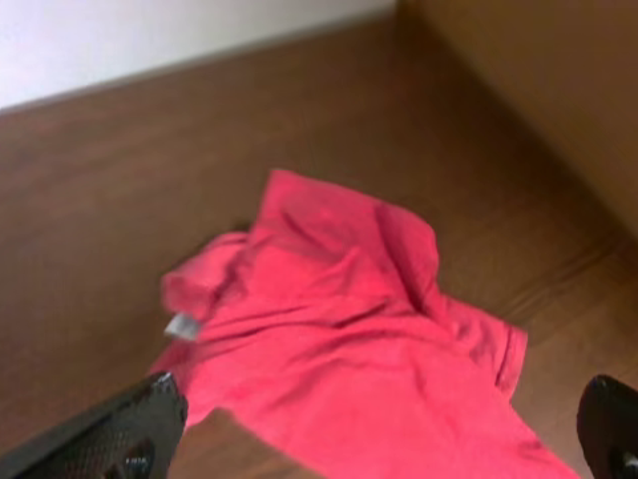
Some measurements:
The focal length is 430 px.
how far ahead of the gripper tips is the red cloth near column 362, row 370 along its axis
Give it in mm.
About 171 mm, forward only.
Operator question: is the red cloth near column 362, row 370 on the right of the gripper?
no
